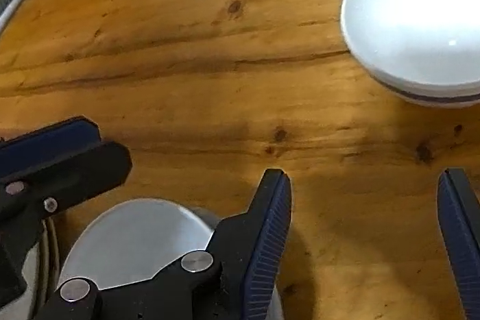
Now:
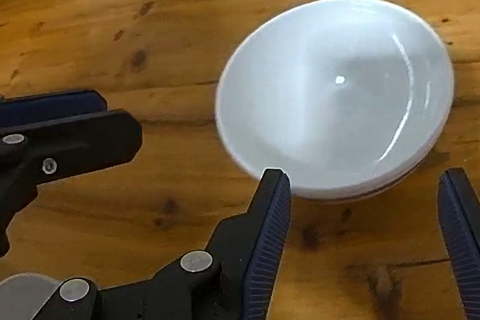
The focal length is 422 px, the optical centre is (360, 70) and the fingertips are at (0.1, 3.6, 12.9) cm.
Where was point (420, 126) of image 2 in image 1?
out of view
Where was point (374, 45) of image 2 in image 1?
out of view
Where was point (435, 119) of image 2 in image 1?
out of view
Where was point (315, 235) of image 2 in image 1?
[429, 149]
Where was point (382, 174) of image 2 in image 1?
out of view
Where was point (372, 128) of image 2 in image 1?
[478, 51]
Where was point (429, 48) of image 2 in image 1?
out of view
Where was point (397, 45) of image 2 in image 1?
out of view
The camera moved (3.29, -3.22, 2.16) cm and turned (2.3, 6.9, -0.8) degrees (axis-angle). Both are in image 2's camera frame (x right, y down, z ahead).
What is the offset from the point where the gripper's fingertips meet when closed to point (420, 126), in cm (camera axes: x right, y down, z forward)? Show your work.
Match in image 1: out of view, so can't triangulate
Depth by eye ≈ 18.2 cm
Right of the camera = (x - centre x) * depth / focal length = (420 - 360) * 18.2 / 422 = 2.6 cm
Down from the camera = (y - centre y) * depth / focal length = (126 - 70) * 18.2 / 422 = 2.4 cm
From the fingertips = (right, down, depth) - fingertips = (2.6, 2.4, 18.2) - (0.1, 3.6, 12.9) = (2.5, -1.2, 5.3) cm
Between the fingers? no
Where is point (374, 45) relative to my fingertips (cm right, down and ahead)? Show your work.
Match in image 1: out of view, so can't triangulate
Depth by eye ≈ 22.1 cm
Right of the camera = (x - centre x) * depth / focal length = (374 - 360) * 22.1 / 422 = 0.7 cm
Down from the camera = (y - centre y) * depth / focal length = (45 - 70) * 22.1 / 422 = -1.3 cm
From the fingertips = (right, down, depth) - fingertips = (0.7, -1.3, 22.1) - (0.1, 3.6, 12.9) = (0.6, -4.9, 9.2) cm
Between the fingers? no
